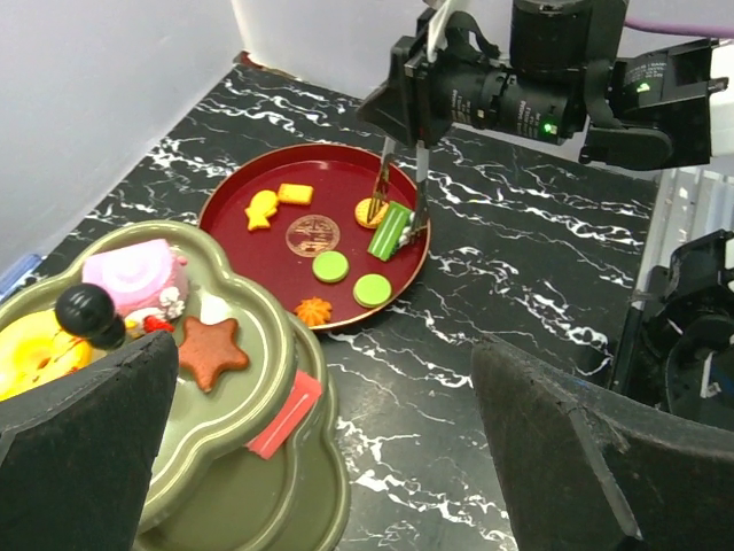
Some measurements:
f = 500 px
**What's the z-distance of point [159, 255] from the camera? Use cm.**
30

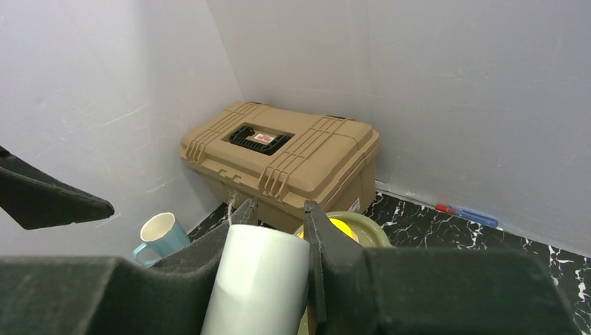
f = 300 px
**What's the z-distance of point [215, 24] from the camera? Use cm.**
77

